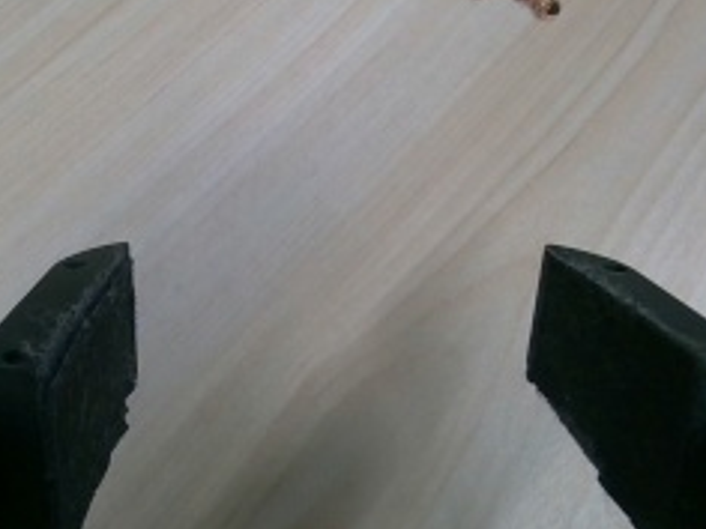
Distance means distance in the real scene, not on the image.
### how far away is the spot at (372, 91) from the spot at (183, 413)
9 centimetres.

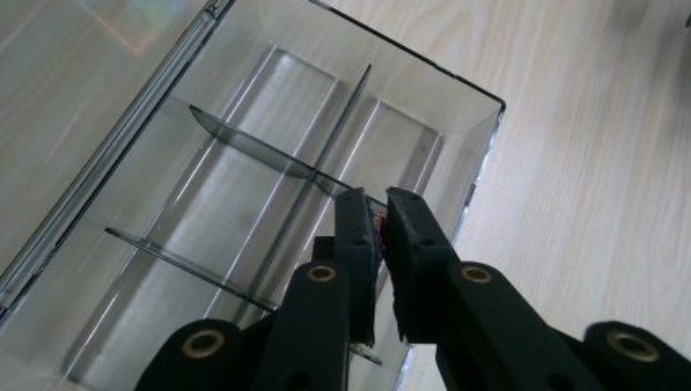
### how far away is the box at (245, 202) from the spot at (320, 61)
8 centimetres.

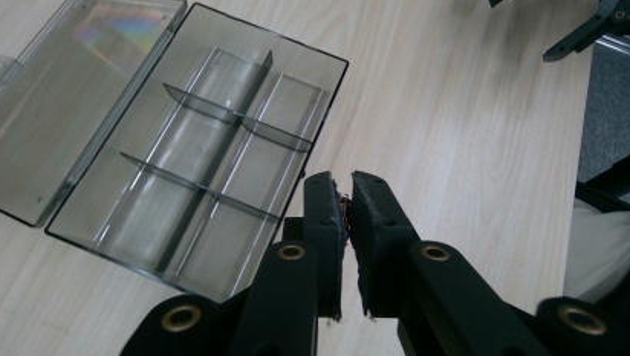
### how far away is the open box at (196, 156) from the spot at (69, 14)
17 centimetres.

